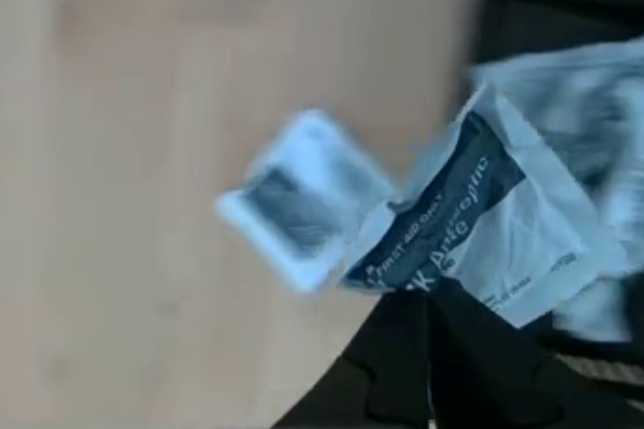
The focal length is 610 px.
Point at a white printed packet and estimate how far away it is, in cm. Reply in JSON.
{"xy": [493, 226], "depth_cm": 11.8}
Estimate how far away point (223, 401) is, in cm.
24.2
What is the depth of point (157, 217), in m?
0.23
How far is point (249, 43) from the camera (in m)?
0.23
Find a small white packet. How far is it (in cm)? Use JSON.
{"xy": [318, 181], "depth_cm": 22.9}
